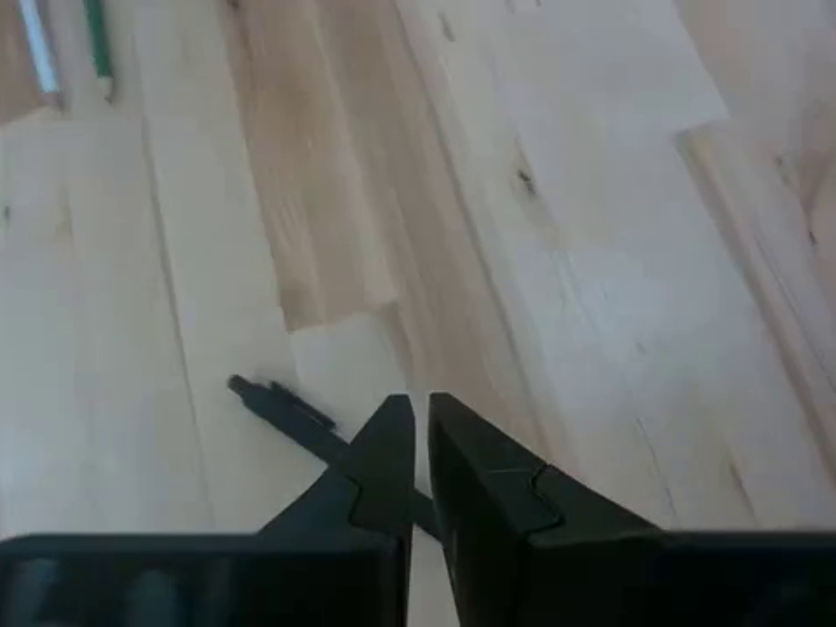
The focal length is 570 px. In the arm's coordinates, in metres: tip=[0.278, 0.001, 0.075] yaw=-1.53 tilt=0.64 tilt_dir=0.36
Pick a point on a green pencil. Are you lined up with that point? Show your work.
Green pencil: at (98, 58)
Spot straight below the gripper: (457, 430)
Offset right in the picture: about -0.161 m
Offset up in the picture: about 0.174 m
Picture right, in the arm's axes = (cos(yaw), sin(yaw)) = (cos(-1.53), sin(-1.53)) = (0.041, -0.999)
Picture up, in the arm's axes = (-sin(yaw), cos(yaw)) = (0.999, 0.041)
Move = offset right * picture right + offset up * picture up = -0.161 * (0.041, -0.999) + 0.174 * (0.999, 0.041) = (0.167, 0.168) m
Target = tip + move = (0.278, 0.001) + (0.167, 0.168) = (0.445, 0.169) m
Distance to move = sqrt(0.167^2 + 0.168^2) = 0.237 m
Lined up (within 0.02 m)? 0.237 >= 0.02, so no
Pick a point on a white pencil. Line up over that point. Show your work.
White pencil: at (44, 72)
Spot straight below the gripper: (457, 430)
Offset right in the picture: about -0.190 m
Offset up in the picture: about 0.171 m
Picture right, in the arm's axes = (cos(yaw), sin(yaw)) = (cos(-1.53), sin(-1.53)) = (0.041, -0.999)
Picture up, in the arm's axes = (-sin(yaw), cos(yaw)) = (0.999, 0.041)
Move = offset right * picture right + offset up * picture up = -0.190 * (0.041, -0.999) + 0.171 * (0.999, 0.041) = (0.163, 0.197) m
Target = tip + move = (0.278, 0.001) + (0.163, 0.197) = (0.441, 0.198) m
Distance to move = sqrt(0.163^2 + 0.197^2) = 0.256 m
Lined up to begin with (within 0.02 m)? 0.256 >= 0.02, so no
